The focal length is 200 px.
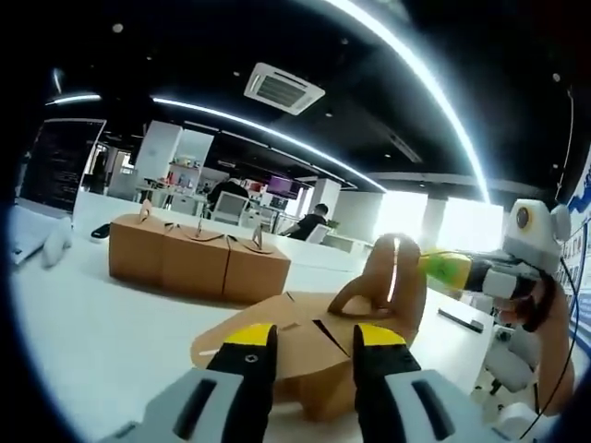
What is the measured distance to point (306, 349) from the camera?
10.1 cm

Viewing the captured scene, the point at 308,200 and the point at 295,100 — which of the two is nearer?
the point at 295,100

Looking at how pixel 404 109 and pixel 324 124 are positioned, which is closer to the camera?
pixel 404 109

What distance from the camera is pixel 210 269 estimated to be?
0.809ft

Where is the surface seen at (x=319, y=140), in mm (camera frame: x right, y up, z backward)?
(196, 2080, -3833)

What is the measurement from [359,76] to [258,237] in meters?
2.51

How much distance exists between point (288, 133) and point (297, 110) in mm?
1436

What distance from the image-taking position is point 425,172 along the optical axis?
3.71m

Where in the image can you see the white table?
(111, 341)

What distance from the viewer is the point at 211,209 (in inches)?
100.96

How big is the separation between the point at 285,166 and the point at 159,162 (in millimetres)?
3688

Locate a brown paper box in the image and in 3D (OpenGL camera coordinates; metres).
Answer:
(305,346), at (-0.003, -0.065, -0.103)

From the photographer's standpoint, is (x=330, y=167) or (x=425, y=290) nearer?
(x=425, y=290)

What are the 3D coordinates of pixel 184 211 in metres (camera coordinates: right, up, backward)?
(-1.979, 0.403, -2.591)

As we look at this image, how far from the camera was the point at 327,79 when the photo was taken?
192.3cm

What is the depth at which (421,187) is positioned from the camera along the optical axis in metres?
4.38

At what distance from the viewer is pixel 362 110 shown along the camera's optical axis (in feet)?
7.97

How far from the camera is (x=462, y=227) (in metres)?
3.52

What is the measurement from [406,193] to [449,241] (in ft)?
5.69
